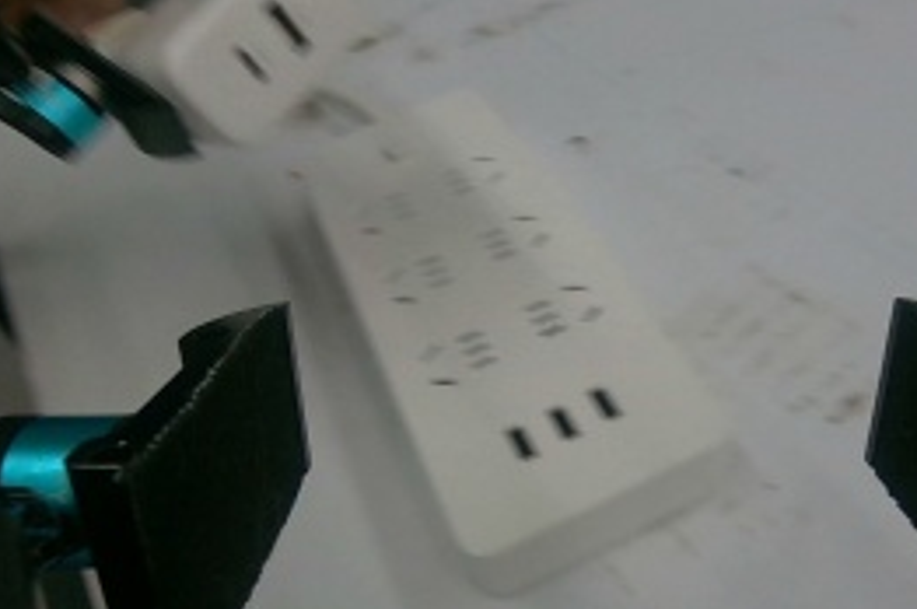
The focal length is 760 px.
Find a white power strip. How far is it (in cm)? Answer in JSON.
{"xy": [568, 428], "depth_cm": 22.2}
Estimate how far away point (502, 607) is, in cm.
22.6
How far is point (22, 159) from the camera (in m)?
0.426
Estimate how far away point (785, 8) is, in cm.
38.5
